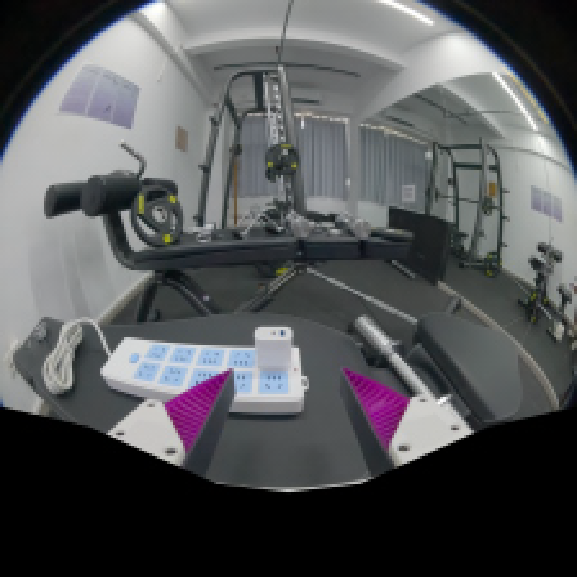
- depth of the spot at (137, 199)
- roughly 0.64 metres
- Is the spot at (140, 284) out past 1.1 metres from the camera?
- yep
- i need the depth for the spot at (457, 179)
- roughly 3.50 metres
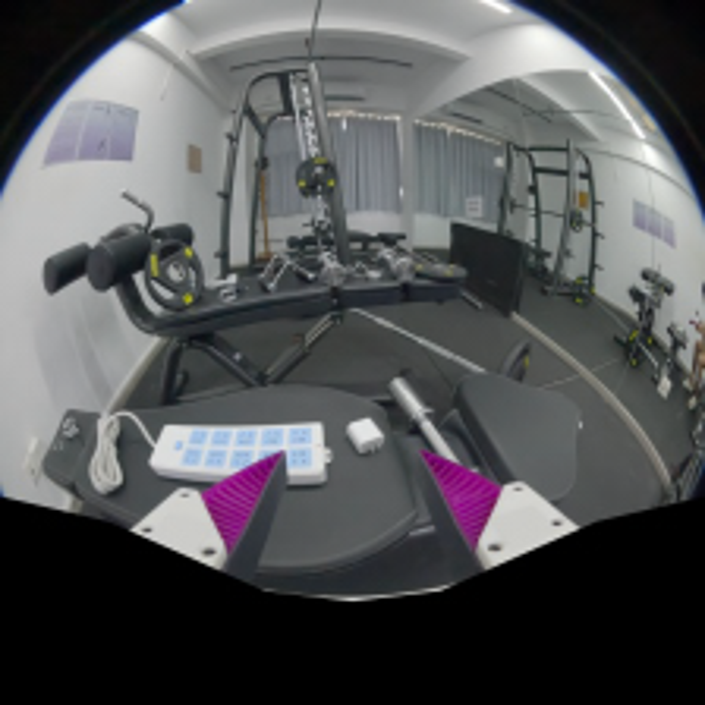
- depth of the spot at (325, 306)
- roughly 0.89 metres
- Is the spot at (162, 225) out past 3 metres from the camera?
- nope
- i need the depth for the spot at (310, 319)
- roughly 2.13 metres
